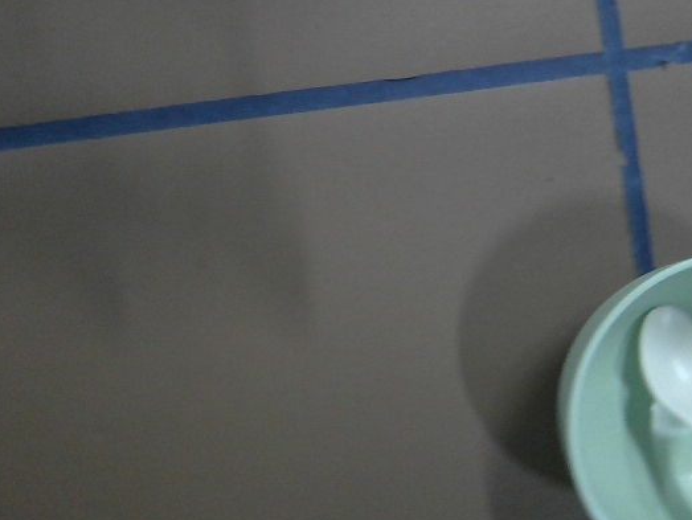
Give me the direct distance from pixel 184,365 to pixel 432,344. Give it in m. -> The straight-line distance between pixel 184,365 and pixel 432,344 is 0.110 meters.
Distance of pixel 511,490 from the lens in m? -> Pixel 511,490 sits 0.277 meters from the camera.
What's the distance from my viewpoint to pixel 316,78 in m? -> Pixel 316,78 appears at a camera distance of 0.270 meters.
